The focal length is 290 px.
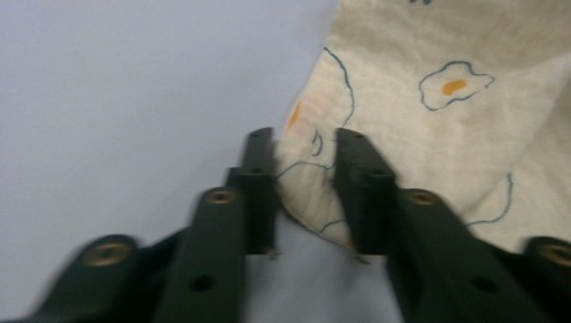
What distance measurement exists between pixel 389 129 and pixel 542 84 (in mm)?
72

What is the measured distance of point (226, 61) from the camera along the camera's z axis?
139 mm

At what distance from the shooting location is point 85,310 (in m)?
0.048

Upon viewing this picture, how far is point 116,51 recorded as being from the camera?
13.8 cm

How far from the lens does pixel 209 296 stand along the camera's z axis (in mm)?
48

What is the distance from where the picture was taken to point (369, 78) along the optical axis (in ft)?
0.418

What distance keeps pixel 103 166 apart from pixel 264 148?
68 mm

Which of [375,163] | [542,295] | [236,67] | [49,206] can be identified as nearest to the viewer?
[542,295]

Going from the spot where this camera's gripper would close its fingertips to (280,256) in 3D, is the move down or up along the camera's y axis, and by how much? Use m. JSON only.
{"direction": "down", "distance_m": 0.031}

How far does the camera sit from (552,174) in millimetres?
105

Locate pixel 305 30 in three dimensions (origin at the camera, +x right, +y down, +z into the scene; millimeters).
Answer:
(10, -68, 151)

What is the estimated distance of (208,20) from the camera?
150mm

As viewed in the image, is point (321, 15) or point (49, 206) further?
point (321, 15)

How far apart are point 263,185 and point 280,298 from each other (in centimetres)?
4.3

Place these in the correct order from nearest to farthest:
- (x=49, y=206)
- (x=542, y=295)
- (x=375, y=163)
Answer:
(x=542, y=295) < (x=375, y=163) < (x=49, y=206)

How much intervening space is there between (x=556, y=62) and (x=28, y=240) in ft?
0.729

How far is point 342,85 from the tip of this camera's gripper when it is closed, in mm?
39

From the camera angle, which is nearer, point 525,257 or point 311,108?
point 525,257

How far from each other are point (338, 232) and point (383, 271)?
0.077 feet

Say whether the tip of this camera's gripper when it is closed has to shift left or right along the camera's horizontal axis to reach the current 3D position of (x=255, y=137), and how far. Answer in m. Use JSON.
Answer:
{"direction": "left", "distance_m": 0.020}

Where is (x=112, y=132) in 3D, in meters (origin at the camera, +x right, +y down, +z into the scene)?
(-0.071, -0.012, 0.119)

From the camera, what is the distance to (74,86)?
0.128 meters

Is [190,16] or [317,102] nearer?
[317,102]

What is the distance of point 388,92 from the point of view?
0.123 meters

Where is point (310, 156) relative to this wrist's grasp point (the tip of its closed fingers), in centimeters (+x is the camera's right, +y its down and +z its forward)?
(-0.1, -0.4, -1.0)

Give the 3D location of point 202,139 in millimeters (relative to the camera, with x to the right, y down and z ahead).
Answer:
(-34, -9, 120)

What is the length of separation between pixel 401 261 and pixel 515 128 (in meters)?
0.081
